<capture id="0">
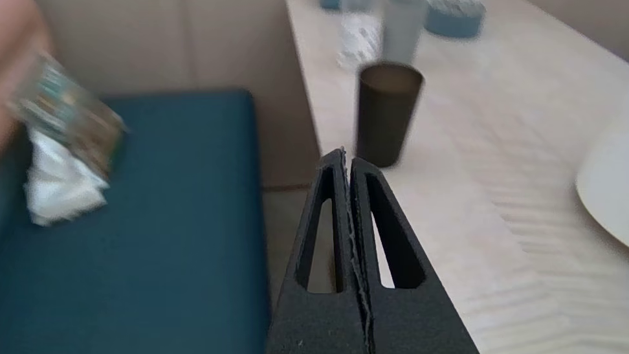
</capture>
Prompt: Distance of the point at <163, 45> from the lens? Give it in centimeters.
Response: 120.5 cm

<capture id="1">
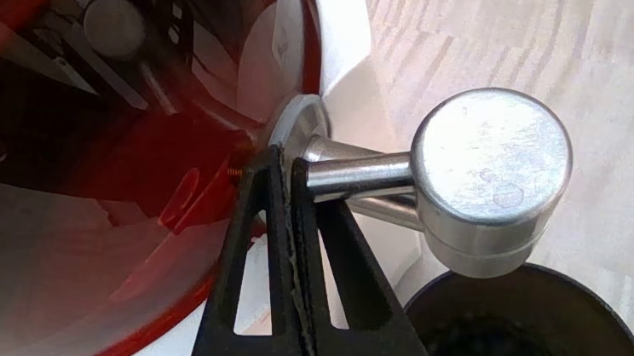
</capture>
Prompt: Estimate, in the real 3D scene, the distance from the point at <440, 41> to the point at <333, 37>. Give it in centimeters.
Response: 28.8 cm

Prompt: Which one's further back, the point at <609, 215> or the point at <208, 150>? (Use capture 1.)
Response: the point at <609, 215>

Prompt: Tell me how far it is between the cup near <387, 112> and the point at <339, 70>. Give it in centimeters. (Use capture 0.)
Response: 30.3 cm

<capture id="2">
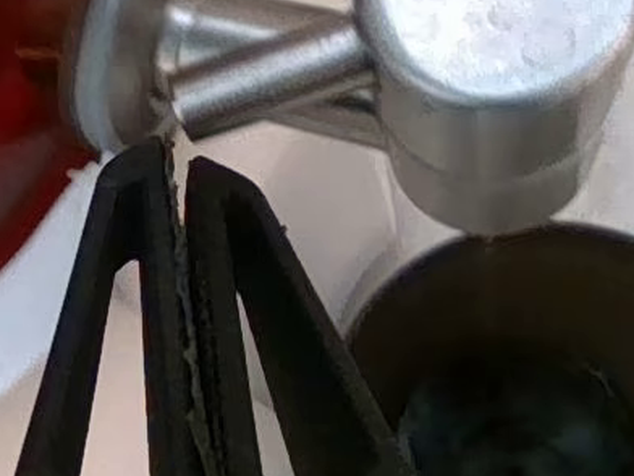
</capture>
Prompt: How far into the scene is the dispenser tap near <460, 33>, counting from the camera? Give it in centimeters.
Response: 9.8 cm

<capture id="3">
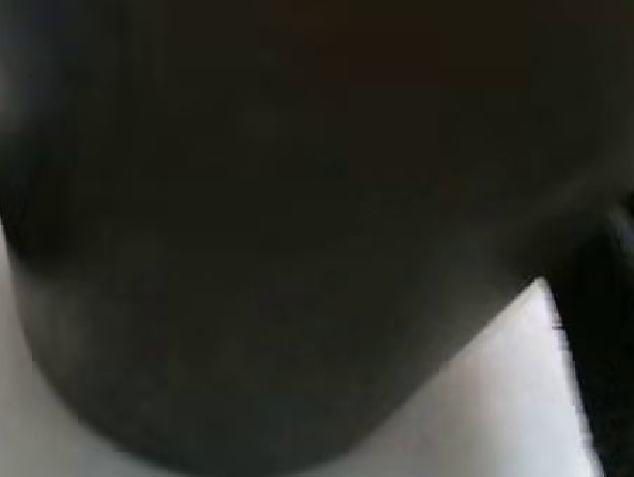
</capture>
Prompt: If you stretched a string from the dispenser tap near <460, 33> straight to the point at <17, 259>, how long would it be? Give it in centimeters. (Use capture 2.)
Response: 6.0 cm

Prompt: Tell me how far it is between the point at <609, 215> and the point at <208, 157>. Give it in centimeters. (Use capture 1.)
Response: 30.7 cm

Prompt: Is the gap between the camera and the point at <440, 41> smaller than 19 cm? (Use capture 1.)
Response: no

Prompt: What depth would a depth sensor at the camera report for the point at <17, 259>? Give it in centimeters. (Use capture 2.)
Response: 12.6 cm

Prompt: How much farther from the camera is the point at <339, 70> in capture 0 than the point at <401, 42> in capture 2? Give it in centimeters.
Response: 65.5 cm

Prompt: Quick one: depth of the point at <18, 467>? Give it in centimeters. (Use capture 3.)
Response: 12.1 cm

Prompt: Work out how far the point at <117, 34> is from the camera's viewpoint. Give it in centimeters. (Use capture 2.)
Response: 11.7 cm

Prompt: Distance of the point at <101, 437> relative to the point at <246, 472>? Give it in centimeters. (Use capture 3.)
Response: 2.0 cm

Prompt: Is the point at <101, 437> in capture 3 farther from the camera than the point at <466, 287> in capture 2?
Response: no

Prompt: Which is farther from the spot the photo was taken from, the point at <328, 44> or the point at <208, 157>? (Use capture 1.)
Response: the point at <328, 44>

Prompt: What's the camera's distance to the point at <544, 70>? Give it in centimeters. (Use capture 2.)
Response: 9.8 cm

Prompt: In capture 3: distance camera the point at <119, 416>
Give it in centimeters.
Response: 12.3 cm

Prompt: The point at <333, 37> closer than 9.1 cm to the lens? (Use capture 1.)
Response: no

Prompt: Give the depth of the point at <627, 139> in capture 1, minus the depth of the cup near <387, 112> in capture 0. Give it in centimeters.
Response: -11.0 cm

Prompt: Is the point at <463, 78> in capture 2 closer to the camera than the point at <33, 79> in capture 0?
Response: yes

